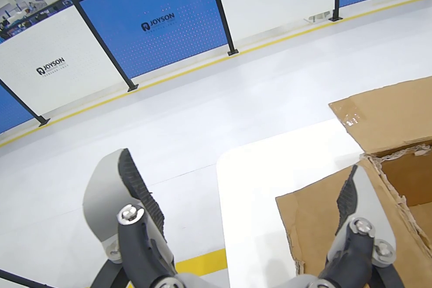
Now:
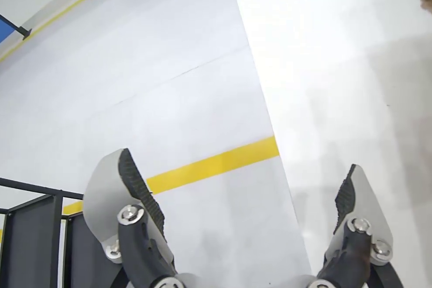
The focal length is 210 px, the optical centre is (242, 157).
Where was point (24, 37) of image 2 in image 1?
[41, 124]
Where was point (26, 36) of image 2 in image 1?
[43, 123]
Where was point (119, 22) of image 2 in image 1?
[130, 126]
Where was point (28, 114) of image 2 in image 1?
[24, 196]
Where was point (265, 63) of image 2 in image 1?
[227, 219]
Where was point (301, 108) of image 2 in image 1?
[245, 255]
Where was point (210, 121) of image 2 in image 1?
[196, 221]
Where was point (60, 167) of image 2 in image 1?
[41, 255]
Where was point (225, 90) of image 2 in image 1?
[212, 193]
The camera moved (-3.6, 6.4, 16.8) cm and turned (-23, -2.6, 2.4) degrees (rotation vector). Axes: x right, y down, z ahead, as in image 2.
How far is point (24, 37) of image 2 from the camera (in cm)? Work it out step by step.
Match in image 1: (41, 124)
Lens distortion: too large to triangulate
Depth ≈ 228.7 cm
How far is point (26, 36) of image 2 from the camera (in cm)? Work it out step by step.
Match in image 1: (43, 123)
Lens distortion: too large to triangulate
Depth ≈ 228.2 cm
